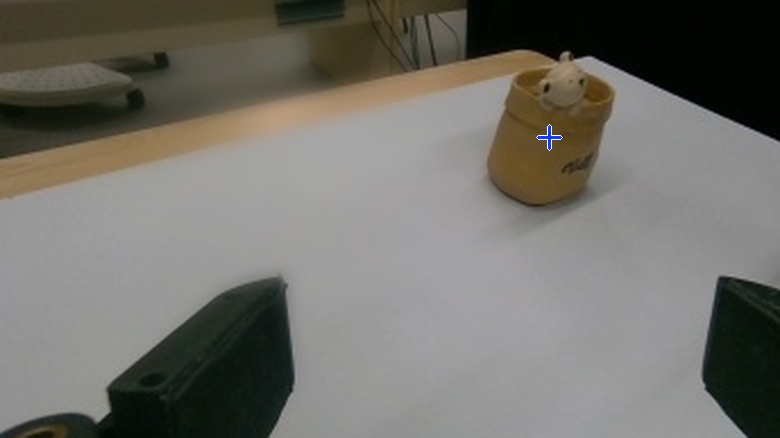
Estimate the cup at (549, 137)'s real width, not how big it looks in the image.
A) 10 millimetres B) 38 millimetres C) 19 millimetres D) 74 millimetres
D
